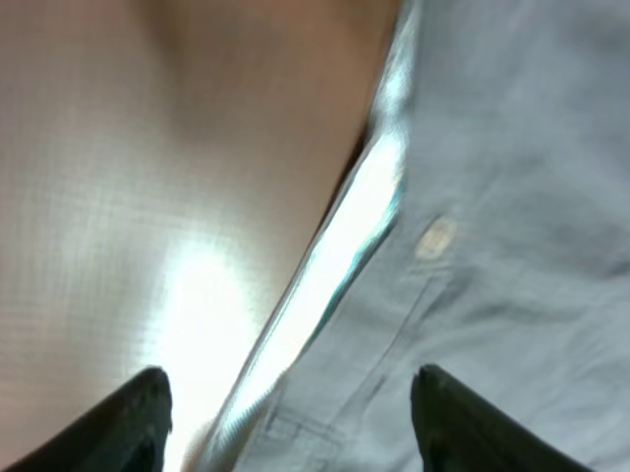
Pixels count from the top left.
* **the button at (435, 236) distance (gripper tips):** 0.137 meters.
